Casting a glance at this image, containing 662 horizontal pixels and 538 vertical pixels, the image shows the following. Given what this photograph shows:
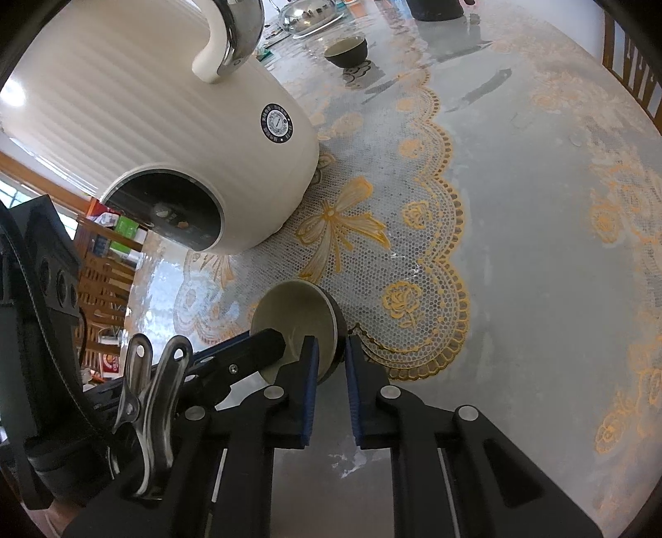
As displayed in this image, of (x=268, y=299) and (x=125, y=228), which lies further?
(x=125, y=228)

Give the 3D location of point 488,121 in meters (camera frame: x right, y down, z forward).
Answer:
(0.119, -0.118, 0.139)

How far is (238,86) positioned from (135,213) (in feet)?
0.345

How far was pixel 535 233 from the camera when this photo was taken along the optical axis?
4.24 inches

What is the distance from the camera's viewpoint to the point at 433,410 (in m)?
0.069

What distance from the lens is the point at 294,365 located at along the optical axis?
9.5cm

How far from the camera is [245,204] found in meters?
0.156

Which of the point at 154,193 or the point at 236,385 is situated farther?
the point at 236,385

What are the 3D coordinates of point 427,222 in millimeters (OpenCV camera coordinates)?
(58, -34, 144)

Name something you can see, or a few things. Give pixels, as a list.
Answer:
- steel lid (310, 13)

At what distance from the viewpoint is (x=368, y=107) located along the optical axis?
0.672 feet

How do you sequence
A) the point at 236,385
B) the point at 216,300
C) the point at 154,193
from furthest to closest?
1. the point at 216,300
2. the point at 236,385
3. the point at 154,193

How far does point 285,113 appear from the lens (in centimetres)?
14.5

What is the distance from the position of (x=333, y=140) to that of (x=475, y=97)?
0.450 ft

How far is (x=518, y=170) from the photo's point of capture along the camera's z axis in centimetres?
12.0

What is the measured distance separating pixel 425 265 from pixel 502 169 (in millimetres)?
86

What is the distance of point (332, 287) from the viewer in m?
0.164

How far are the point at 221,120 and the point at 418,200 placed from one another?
12.9 centimetres
